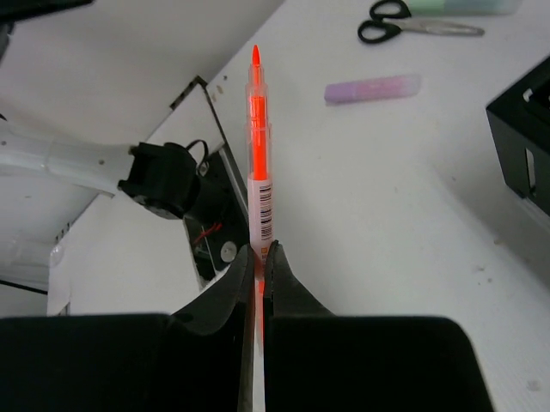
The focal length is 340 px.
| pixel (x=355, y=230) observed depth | 37.1 centimetres |
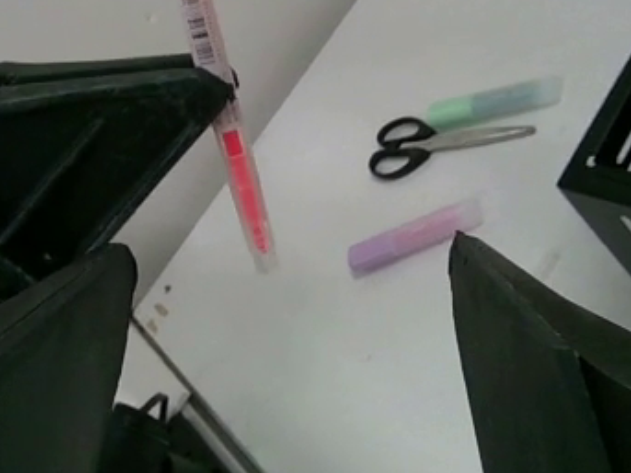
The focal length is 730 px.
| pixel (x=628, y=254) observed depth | 39.0 centimetres |
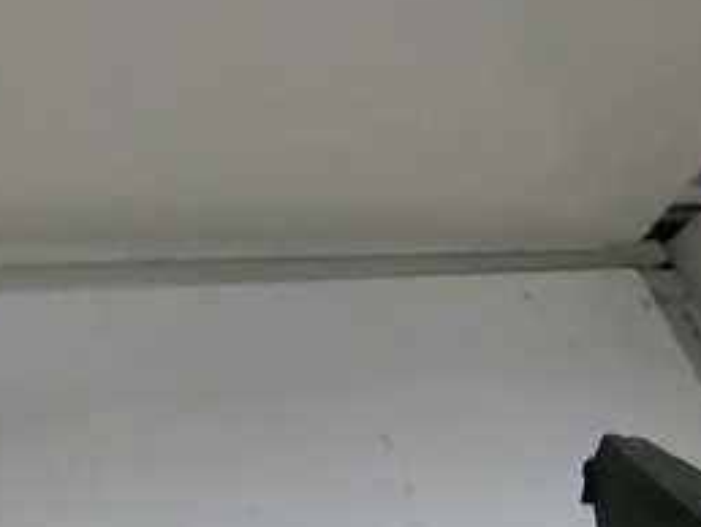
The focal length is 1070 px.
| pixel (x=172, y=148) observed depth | 56.7 centimetres |
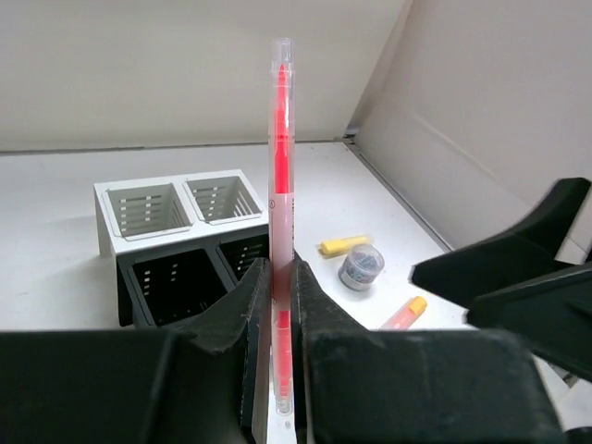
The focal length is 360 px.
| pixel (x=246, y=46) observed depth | 65.5 centimetres |
